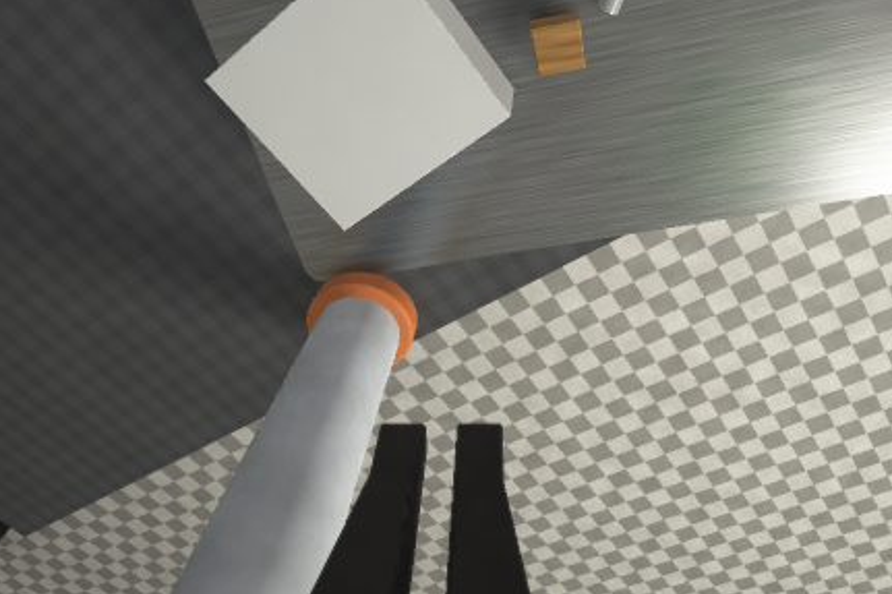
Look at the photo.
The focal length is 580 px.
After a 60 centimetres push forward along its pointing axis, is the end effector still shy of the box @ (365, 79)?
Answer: no
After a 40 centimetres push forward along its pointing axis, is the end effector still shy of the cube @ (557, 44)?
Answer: no
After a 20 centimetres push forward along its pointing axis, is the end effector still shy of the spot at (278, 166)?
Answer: yes
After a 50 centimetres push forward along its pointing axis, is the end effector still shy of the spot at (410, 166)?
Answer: no
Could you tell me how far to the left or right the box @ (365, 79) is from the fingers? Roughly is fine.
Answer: Measured sideways from the fingers, the position of the box @ (365, 79) is 6 centimetres to the left.
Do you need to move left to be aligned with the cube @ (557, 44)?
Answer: no
